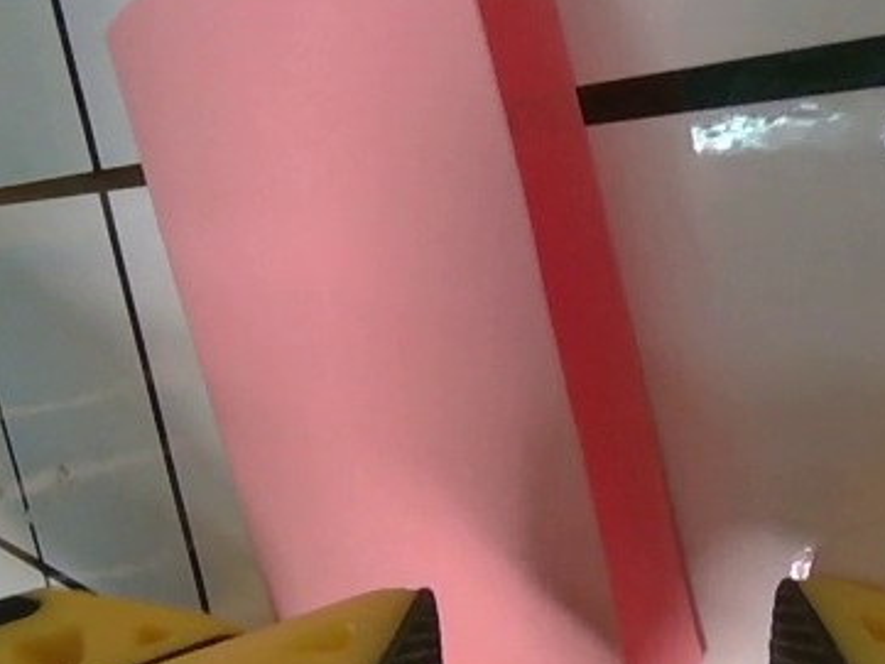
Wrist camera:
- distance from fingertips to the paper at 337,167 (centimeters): 6.4
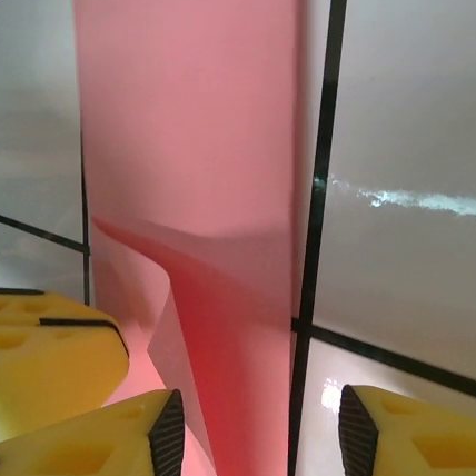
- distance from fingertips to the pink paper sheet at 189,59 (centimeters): 9.5
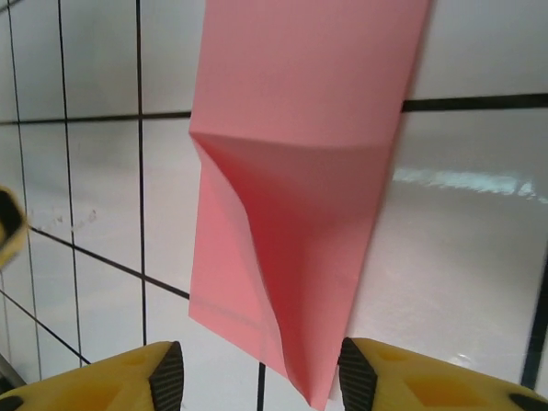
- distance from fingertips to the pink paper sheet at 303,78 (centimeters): 10.6
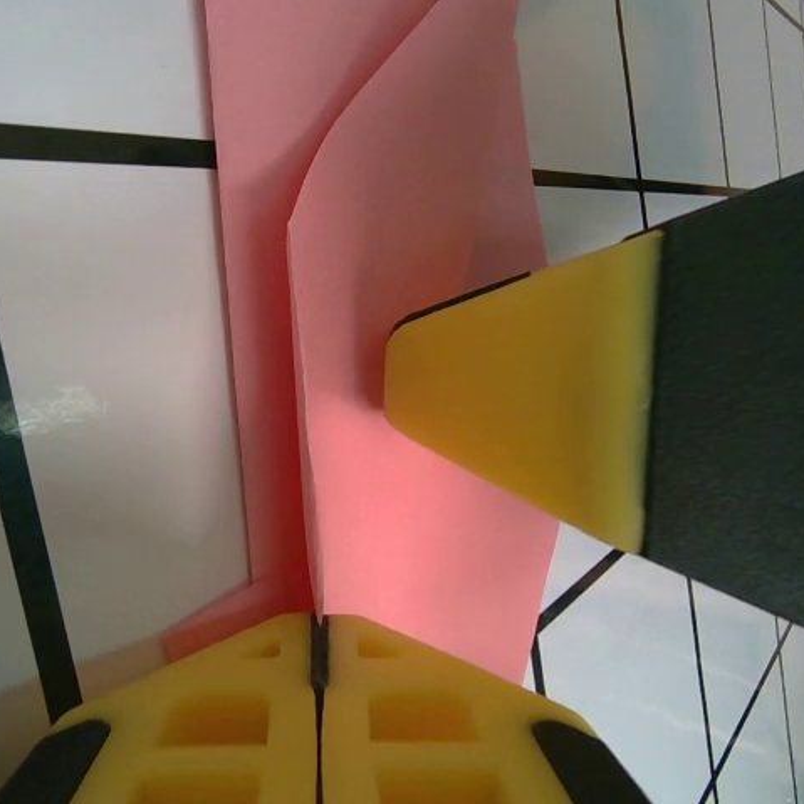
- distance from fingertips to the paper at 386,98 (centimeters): 8.7
